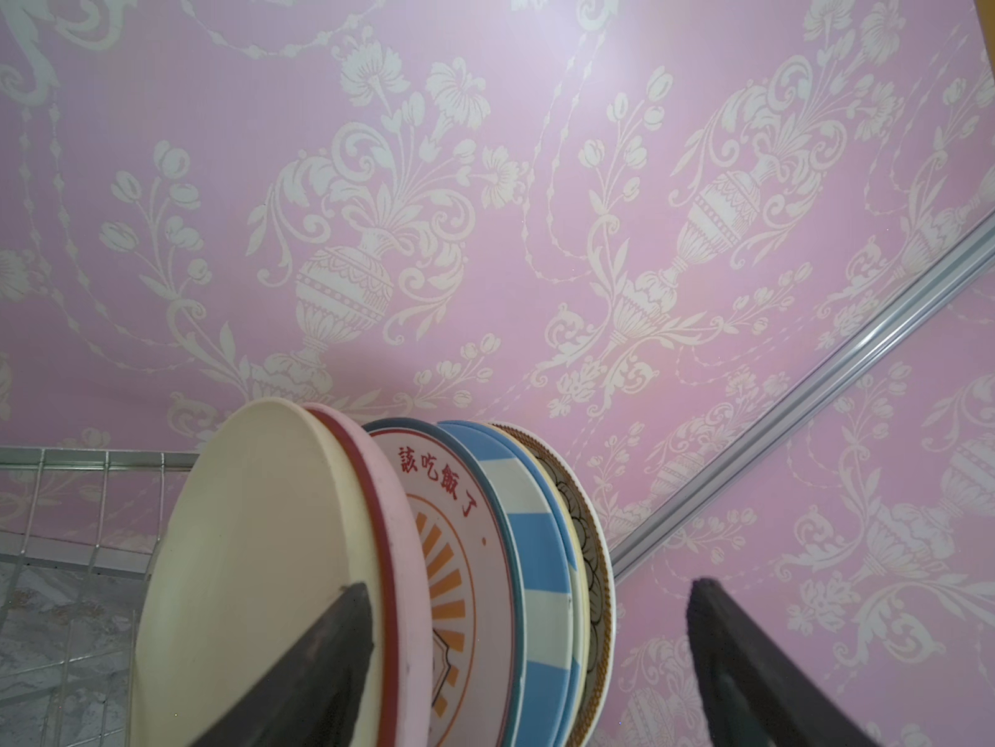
finger-to-pink plate near (x=403, y=561) gap:
61 mm
